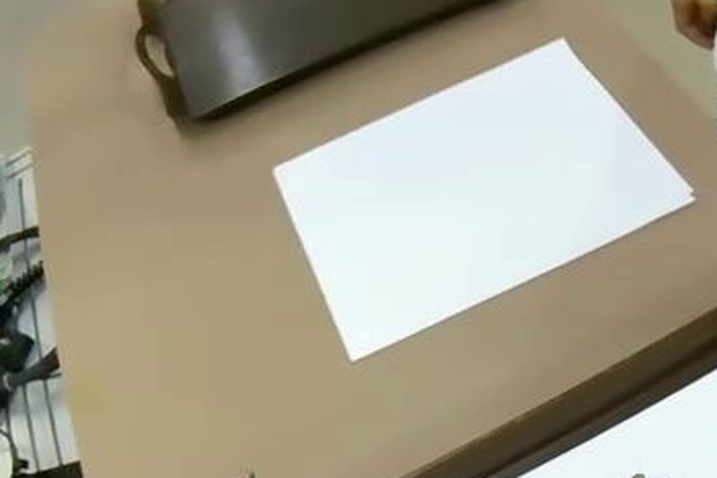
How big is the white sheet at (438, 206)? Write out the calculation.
Physical size ≈ 29.5 cm
Opposite edges: (310, 266), (627, 119)
Apparent size = √((627 - 310)² + (266 - 119)²) = 349 px
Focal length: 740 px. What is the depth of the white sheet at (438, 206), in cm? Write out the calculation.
Depth = focal length × physical size / apparent size = 740 × 29.5 / 349 = 62.6 cm
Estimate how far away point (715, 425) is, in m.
0.466
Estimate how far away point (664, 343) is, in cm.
48.2
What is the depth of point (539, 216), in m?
0.578
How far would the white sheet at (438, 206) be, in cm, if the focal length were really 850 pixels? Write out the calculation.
Depth = focal length × physical size / apparent size = 850 × 29.5 / 349 = 71.8 cm
